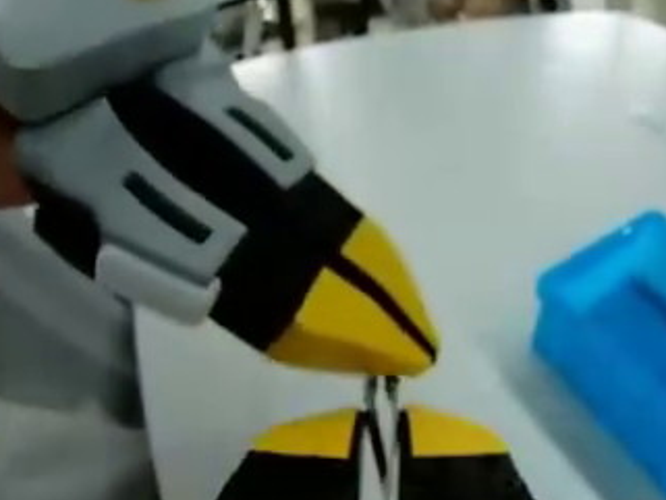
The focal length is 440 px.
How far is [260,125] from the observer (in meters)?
0.130

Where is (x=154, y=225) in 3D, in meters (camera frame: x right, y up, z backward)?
(-0.041, 0.005, -0.094)

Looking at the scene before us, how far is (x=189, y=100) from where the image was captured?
4.54 inches

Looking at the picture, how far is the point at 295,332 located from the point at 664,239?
0.257 meters

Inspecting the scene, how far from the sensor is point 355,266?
125 millimetres

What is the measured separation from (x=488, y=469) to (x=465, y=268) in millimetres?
234

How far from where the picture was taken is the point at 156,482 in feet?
0.721

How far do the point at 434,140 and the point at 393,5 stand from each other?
1.894 metres

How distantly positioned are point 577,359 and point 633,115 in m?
0.401

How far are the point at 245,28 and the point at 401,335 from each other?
2045mm

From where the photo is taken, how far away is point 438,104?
0.486m

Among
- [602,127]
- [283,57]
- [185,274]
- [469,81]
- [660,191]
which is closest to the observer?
[185,274]

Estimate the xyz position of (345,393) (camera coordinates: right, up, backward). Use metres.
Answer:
(0.006, -0.081, -0.240)

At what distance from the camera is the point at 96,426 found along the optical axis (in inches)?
9.30

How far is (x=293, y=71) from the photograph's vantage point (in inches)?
24.19

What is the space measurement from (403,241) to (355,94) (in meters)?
0.278

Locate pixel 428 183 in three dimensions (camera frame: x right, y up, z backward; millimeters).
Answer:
(83, 57, -374)

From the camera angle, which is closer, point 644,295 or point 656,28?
point 644,295

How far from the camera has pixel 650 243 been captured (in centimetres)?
23.9

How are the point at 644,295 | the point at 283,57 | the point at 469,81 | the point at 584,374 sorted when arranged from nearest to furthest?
the point at 584,374 → the point at 644,295 → the point at 469,81 → the point at 283,57

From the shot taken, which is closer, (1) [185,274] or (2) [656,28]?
(1) [185,274]

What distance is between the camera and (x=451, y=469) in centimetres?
7.5

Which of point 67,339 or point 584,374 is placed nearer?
point 584,374
